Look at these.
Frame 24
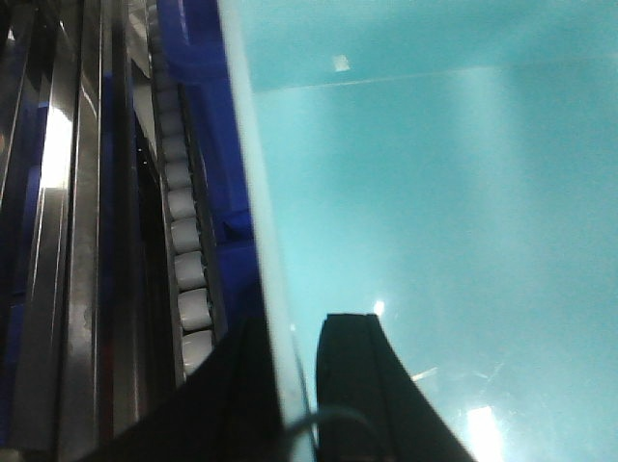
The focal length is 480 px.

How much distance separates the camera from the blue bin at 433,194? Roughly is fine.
It's about 21 centimeters away.
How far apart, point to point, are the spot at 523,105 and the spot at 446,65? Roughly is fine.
It comes to 4 centimeters.
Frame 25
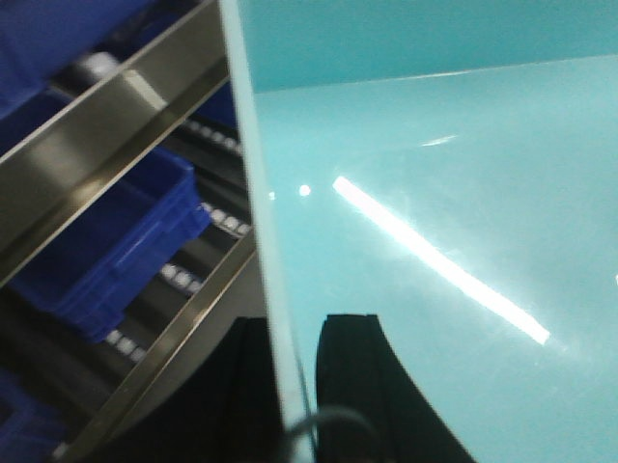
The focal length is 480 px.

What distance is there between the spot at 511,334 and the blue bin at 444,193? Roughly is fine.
7 centimeters
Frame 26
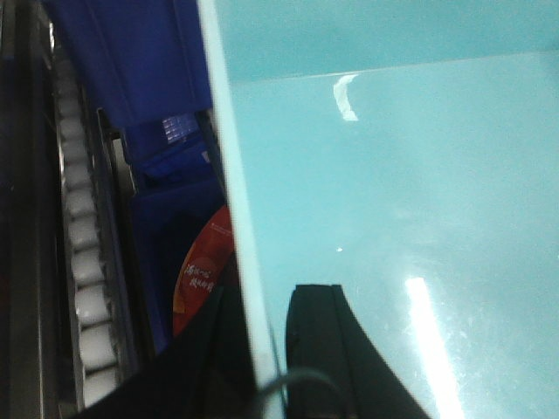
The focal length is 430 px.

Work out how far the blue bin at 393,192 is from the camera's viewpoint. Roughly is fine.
It's roughly 21 centimeters from the lens.
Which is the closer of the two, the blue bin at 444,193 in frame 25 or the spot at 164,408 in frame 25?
Looks like the spot at 164,408 in frame 25.
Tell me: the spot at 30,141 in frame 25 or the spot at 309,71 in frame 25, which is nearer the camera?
Going with the spot at 309,71 in frame 25.
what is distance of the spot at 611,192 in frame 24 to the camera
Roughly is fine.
21 centimeters or so.
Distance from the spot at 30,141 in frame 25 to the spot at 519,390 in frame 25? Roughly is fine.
The distance is about 40 centimeters.
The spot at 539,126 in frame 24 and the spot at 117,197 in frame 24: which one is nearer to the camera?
Looks like the spot at 539,126 in frame 24.
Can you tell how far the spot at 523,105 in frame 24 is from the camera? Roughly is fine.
It's roughly 23 centimeters from the lens.
